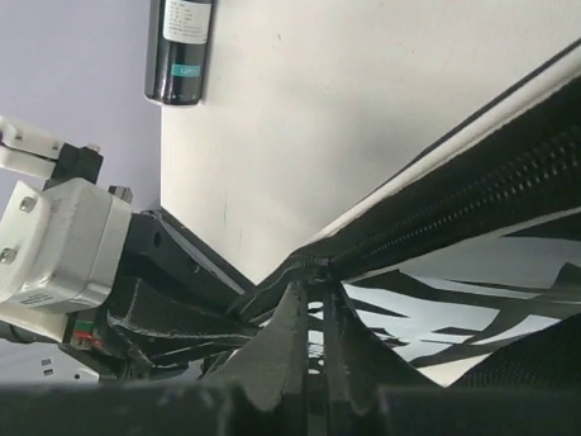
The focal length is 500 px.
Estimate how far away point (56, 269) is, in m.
0.179
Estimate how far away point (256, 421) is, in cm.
4.0
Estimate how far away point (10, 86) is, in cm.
66.3
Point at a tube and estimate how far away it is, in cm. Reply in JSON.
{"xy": [184, 13], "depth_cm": 53.3}
